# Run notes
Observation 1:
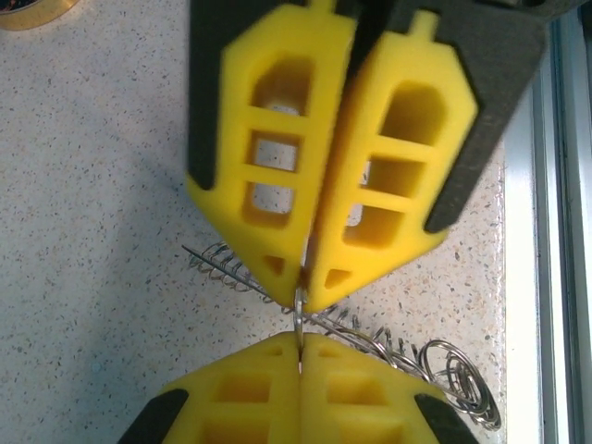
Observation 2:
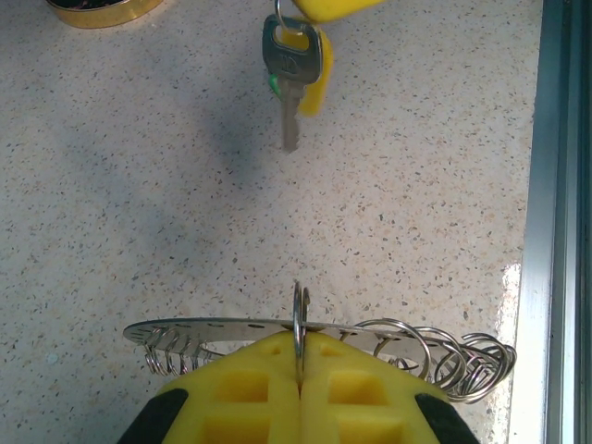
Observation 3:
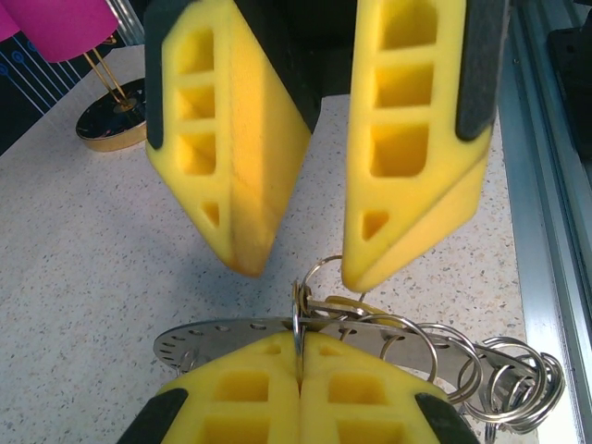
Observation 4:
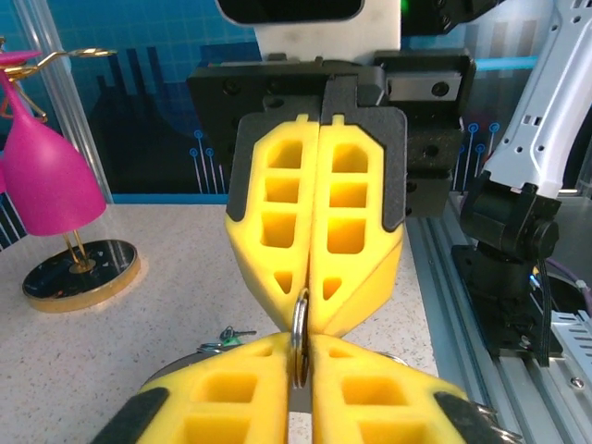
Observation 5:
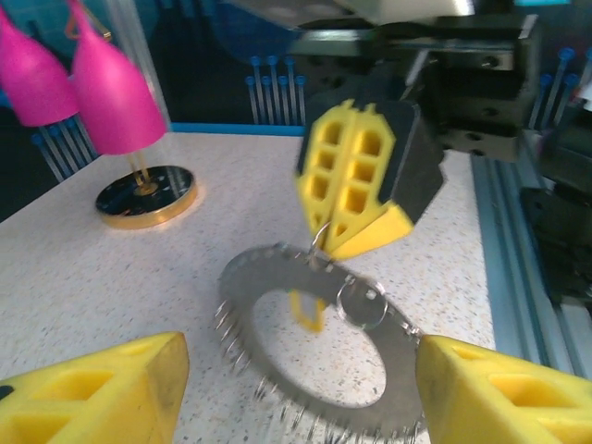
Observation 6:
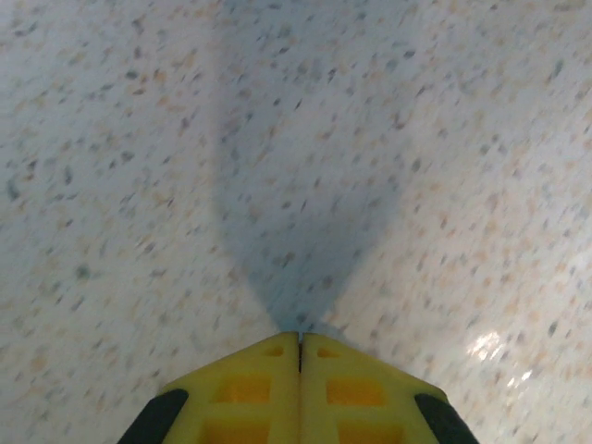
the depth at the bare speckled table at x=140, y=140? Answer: 0.104 m
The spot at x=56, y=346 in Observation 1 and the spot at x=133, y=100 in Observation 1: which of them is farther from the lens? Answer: the spot at x=133, y=100 in Observation 1
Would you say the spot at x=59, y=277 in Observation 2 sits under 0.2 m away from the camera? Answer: no
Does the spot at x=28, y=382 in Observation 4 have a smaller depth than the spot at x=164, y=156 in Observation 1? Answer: no
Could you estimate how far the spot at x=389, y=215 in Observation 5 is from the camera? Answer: 0.141 m
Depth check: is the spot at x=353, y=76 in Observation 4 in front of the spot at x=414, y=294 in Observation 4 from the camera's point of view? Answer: yes
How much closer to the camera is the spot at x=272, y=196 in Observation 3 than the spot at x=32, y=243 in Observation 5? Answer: 0.413 m
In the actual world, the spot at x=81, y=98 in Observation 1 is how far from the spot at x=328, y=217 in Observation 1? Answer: 0.365 m
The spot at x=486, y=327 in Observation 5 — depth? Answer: 0.334 m
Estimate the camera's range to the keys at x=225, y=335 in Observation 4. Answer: 0.420 m
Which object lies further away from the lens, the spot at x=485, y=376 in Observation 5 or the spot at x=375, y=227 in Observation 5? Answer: the spot at x=375, y=227 in Observation 5
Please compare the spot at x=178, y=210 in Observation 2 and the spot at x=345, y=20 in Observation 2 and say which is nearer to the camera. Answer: the spot at x=178, y=210 in Observation 2
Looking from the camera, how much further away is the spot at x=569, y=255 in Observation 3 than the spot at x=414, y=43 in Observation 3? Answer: 0.182 m
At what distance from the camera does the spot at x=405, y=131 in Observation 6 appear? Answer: 0.105 m
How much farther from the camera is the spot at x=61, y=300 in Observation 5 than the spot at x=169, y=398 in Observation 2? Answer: 0.355 m
